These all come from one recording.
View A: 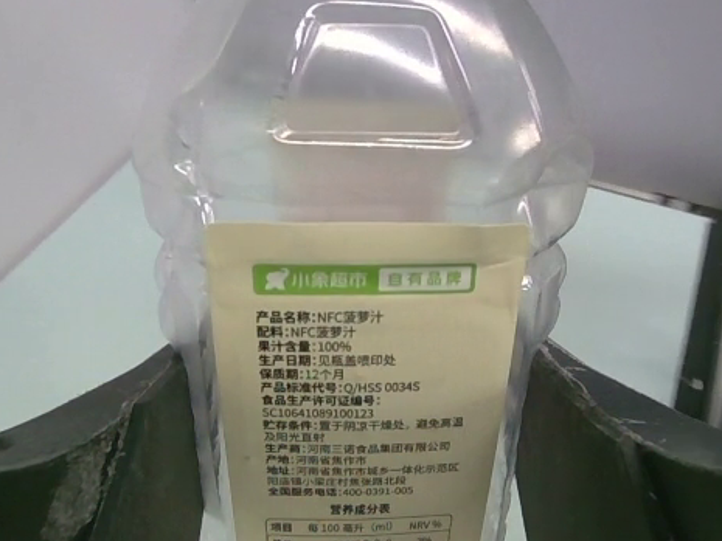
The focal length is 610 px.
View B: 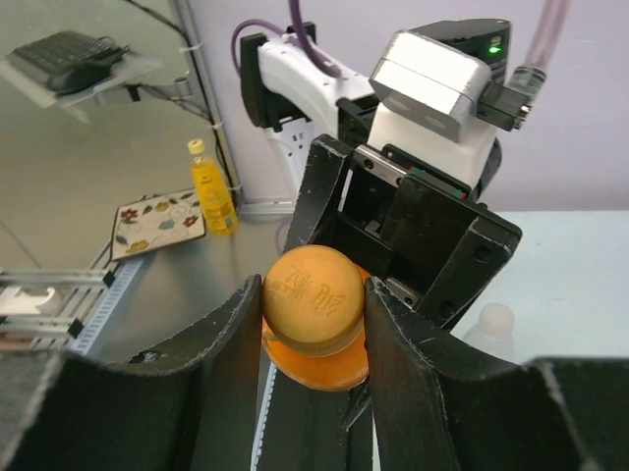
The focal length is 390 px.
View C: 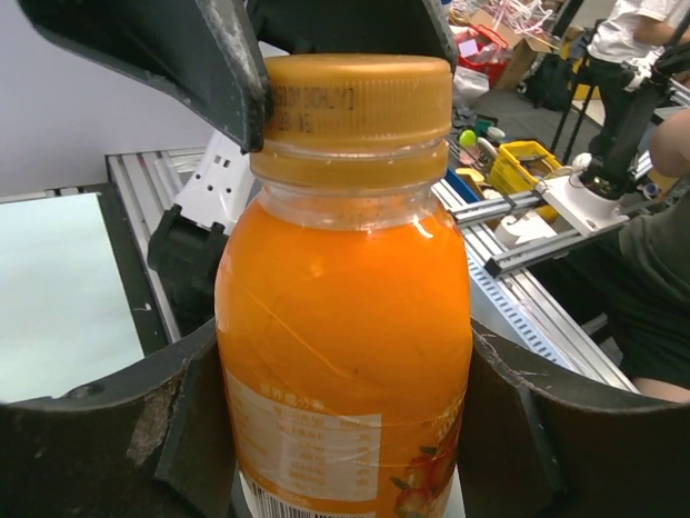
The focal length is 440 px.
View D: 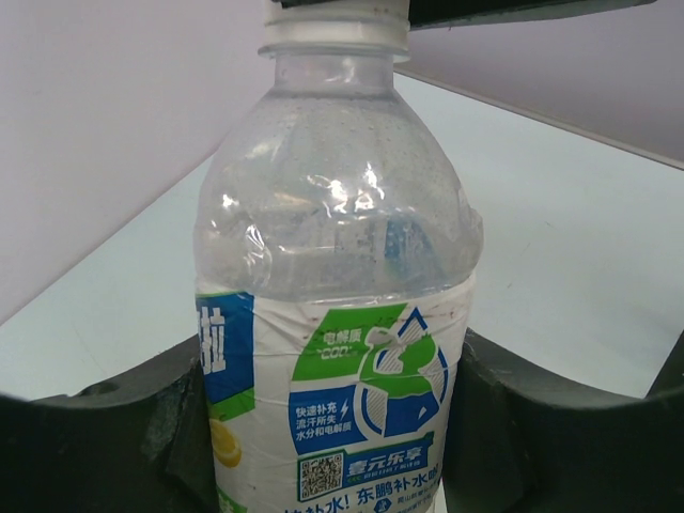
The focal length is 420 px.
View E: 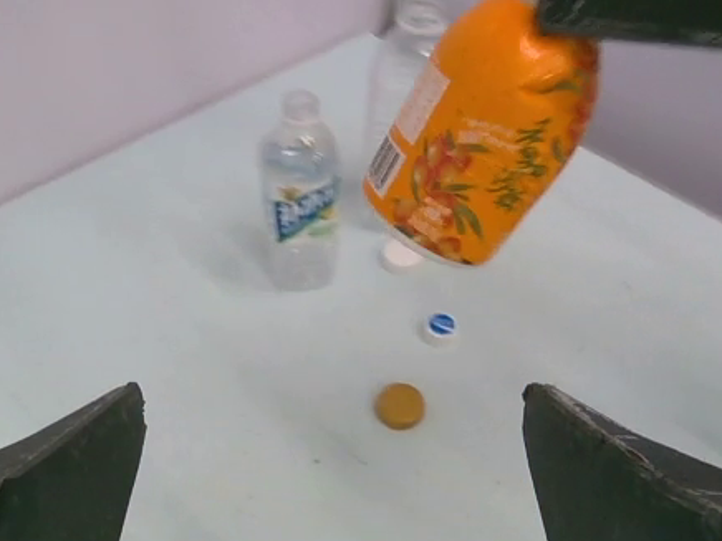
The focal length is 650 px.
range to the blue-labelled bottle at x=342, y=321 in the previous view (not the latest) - 3.2 in.
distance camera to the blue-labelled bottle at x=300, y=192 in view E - 21.4 in.
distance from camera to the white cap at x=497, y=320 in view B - 15.0 in.
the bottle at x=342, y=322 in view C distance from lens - 3.2 in.
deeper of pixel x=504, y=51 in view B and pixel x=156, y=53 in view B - Pixel x=156, y=53 in view B.
